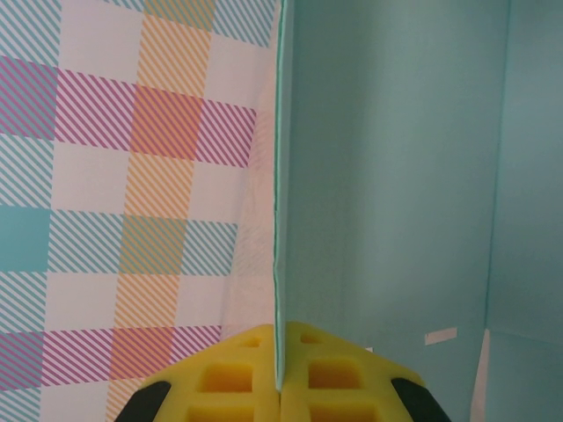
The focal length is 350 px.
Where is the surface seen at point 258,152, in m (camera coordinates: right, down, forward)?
(-0.025, -0.083, 0.480)

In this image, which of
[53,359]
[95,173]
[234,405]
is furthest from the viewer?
[53,359]

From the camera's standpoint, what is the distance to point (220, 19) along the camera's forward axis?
1.524ft

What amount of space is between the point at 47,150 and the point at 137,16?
0.667ft

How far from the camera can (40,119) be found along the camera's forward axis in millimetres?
419

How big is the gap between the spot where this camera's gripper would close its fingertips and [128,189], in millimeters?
437

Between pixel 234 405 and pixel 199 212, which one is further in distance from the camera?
pixel 199 212

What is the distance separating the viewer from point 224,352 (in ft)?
0.24

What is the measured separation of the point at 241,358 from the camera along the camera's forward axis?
0.234ft

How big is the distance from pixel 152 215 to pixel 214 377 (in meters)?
0.45

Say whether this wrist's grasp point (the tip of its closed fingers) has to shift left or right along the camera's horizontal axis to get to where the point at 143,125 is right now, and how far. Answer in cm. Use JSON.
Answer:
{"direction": "left", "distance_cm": 17.9}

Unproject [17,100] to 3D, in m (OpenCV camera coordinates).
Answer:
(-0.308, -0.133, 0.406)

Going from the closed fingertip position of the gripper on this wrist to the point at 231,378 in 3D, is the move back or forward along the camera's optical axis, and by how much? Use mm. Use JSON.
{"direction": "back", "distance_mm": 21}

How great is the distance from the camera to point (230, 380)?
0.237 feet

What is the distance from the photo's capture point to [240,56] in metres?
0.48

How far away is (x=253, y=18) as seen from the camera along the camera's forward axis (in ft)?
1.57

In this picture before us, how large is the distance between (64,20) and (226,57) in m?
0.20

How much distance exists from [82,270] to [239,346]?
1.575ft

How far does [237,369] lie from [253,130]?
1.504ft

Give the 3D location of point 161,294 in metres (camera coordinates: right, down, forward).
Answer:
(-0.175, 0.125, 0.524)

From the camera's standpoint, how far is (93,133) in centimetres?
44.3

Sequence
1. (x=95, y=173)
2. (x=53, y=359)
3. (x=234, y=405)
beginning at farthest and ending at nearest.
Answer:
1. (x=53, y=359)
2. (x=95, y=173)
3. (x=234, y=405)

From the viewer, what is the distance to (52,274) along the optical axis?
0.46m

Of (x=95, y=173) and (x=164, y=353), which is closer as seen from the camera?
(x=95, y=173)

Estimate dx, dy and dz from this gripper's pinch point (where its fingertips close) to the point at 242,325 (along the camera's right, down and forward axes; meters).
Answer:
(-0.048, 0.123, 0.388)

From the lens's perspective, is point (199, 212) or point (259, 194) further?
point (199, 212)

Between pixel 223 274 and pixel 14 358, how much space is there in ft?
1.00
